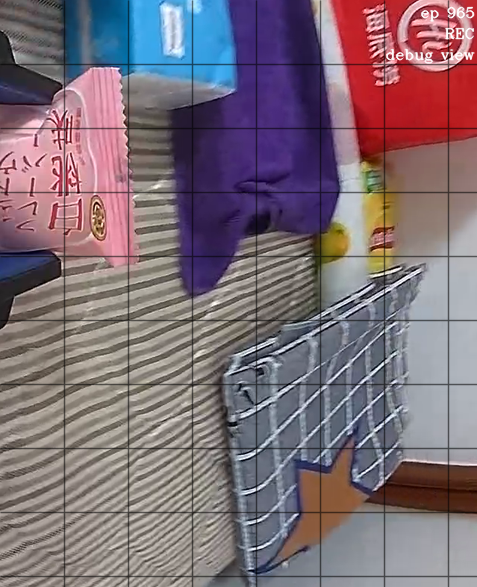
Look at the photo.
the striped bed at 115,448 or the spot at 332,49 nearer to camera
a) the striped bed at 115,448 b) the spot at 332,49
a)
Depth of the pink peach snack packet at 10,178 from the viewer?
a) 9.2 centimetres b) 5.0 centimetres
a)
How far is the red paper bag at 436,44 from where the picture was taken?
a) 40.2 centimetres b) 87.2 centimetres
a)
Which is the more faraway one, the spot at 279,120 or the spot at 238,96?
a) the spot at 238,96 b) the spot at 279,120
b)
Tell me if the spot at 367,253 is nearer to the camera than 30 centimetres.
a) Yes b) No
b)
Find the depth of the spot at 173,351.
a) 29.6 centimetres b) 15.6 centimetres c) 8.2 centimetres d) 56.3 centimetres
a)
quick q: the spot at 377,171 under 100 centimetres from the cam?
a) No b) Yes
b)
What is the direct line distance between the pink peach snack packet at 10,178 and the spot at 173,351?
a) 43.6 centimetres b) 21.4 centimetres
b)
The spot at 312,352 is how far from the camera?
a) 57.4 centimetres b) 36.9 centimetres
b)
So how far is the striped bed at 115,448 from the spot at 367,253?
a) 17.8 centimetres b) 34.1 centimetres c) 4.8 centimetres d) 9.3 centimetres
b)
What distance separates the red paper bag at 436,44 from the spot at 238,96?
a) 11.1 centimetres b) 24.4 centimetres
b)
